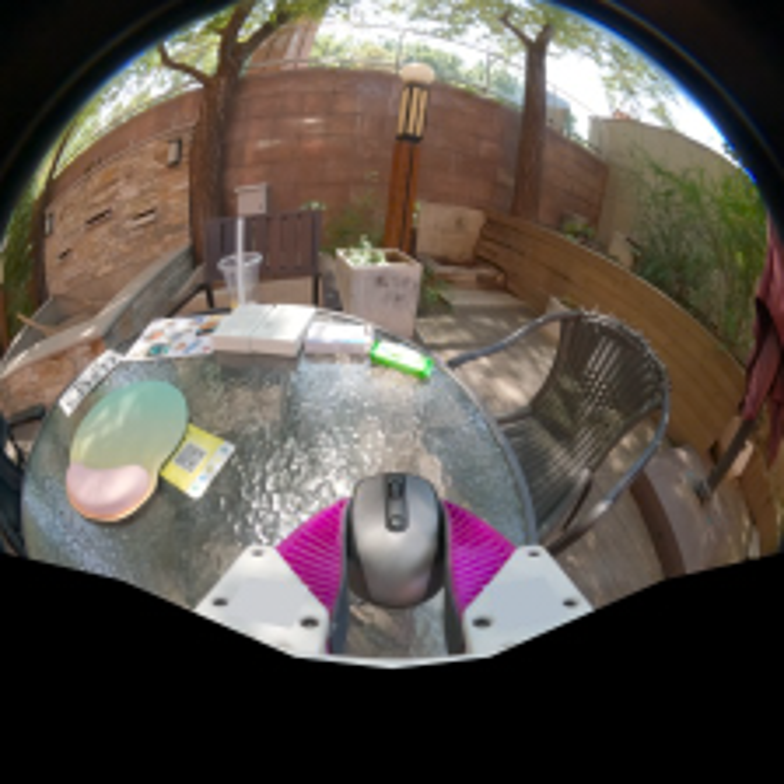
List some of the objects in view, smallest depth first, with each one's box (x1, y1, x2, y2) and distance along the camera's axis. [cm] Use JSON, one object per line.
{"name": "yellow QR code card", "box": [161, 424, 234, 497], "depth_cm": 29.3}
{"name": "bright green packet", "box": [371, 340, 434, 378], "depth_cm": 45.2}
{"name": "sticker sheet", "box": [126, 315, 224, 360], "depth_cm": 46.4}
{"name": "white box", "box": [304, 322, 374, 354], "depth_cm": 46.5}
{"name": "clear plastic cup", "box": [217, 252, 262, 308], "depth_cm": 48.9}
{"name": "black wicker chair", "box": [448, 312, 668, 553], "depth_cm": 73.4}
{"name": "brown slatted chair", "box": [168, 210, 322, 315], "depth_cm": 105.1}
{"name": "white planter", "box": [336, 248, 424, 340], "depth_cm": 173.0}

